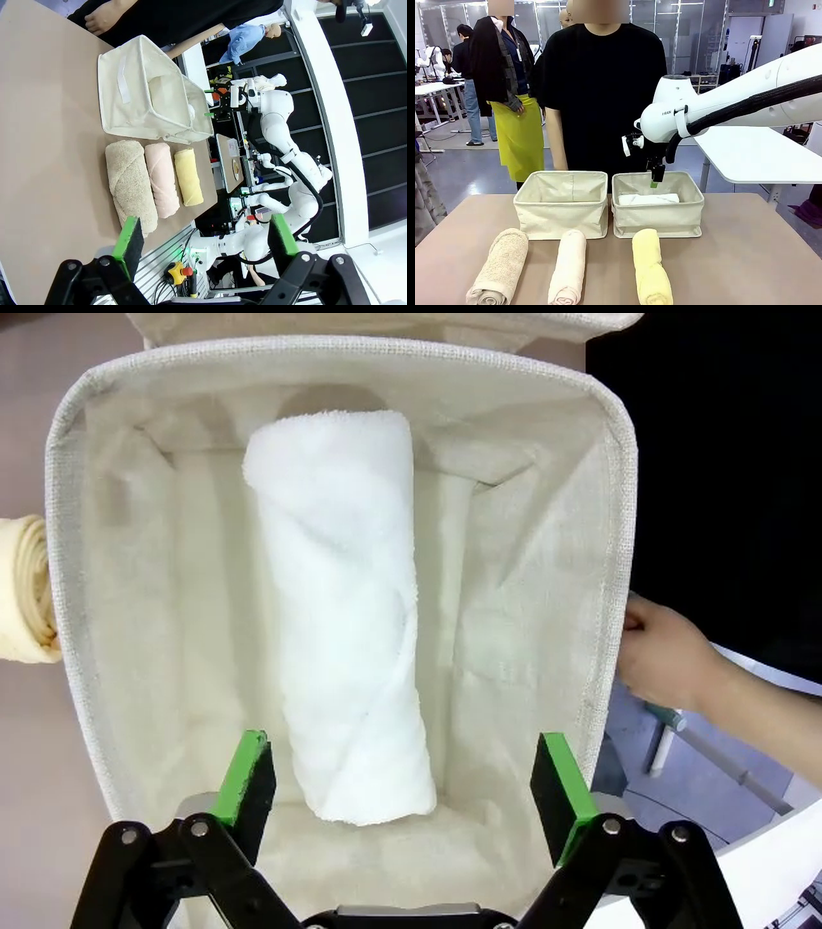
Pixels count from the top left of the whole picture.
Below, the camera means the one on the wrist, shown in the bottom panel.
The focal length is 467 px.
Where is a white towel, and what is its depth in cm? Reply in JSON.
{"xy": [339, 594], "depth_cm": 19.2}
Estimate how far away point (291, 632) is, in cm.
20.5
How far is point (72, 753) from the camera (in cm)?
25.7
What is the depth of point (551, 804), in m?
0.116
